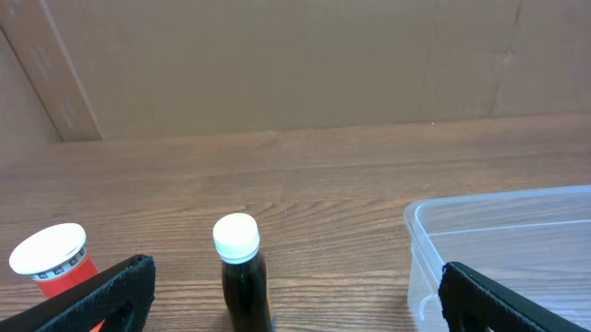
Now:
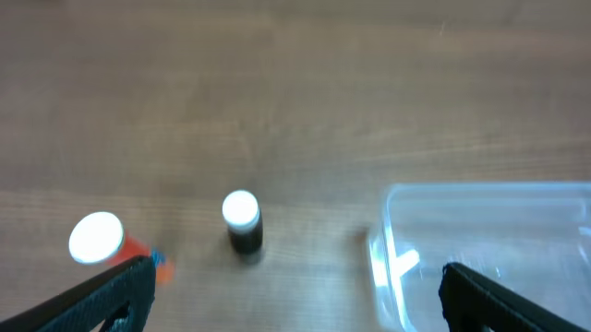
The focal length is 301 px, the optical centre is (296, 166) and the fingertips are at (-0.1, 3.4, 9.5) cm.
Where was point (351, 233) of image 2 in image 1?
[386, 304]
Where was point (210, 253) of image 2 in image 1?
out of view
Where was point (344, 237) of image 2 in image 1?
[378, 308]
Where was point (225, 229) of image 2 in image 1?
[223, 305]
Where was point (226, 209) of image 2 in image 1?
[218, 232]
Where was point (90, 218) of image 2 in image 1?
[48, 232]
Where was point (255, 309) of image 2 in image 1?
out of view
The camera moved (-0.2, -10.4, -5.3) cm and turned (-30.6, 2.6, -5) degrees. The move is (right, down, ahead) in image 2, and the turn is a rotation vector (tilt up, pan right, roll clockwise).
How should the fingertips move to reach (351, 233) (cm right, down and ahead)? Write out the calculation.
Same point in image 1: (386, 304)
Lens distortion: small
With the camera's turn undone = (386, 304) rotated by (30.6, -2.6, 5) degrees = (359, 140)
Disparity in y = 140 - 233 = -93 px
Pixels from centre = 140 - 166 = -26 px
Depth = (focal length · move down - pixels from centre · move ahead) / disparity = (301 · (-10.4) - (-26) · (-5.3)) / (-93) = (-3130.4 - 137.8) / (-93) = -3268.2 / (-93) = 35.1 cm
Right of the camera = (x - centre x) · depth / focal length = (351 - 296) · 35.1 / 301 = 6.4 cm
Down from the camera = (y - centre y) · depth / focal length = (233 - 166) · 35.1 / 301 = 7.8 cm
Offset = (right, down, depth) - fingertips = (6.4, 7.8, 35.1) - (-0.1, 3.4, 9.5) = (6.5, 4.4, 25.6) cm
Between the fingers? no
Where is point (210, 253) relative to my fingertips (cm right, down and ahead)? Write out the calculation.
Same point in image 1: out of view, so can't triangulate
Depth ≈ 33.5 cm
Right of the camera = (x - centre x) · depth / focal length = (210 - 296) · 33.5 / 301 = -9.6 cm
Down from the camera = (y - centre y) · depth / focal length = (253 - 166) · 33.5 / 301 = 9.7 cm
Offset = (right, down, depth) - fingertips = (-9.6, 9.7, 33.5) - (-0.1, 3.4, 9.5) = (-9.5, 6.3, 24.0) cm
Between the fingers? no
